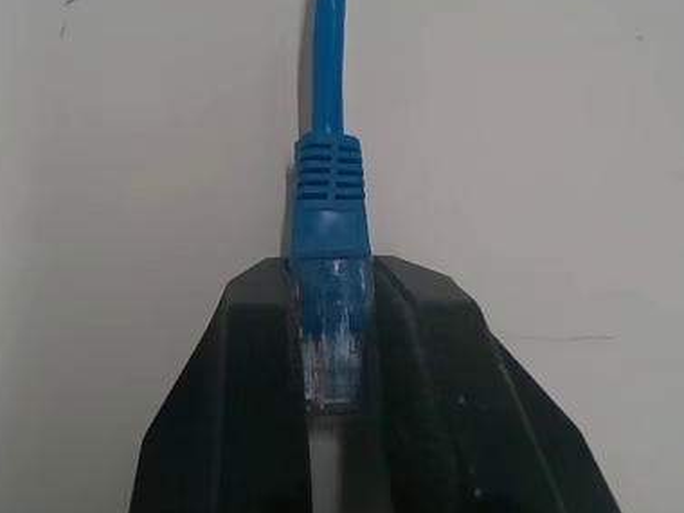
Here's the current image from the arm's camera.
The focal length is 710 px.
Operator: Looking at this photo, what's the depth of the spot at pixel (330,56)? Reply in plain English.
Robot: The camera is 11.0 cm from the spot at pixel (330,56).
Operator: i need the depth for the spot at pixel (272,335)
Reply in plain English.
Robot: Maybe 7.3 cm.
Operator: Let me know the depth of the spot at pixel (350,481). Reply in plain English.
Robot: Depth: 9.0 cm.
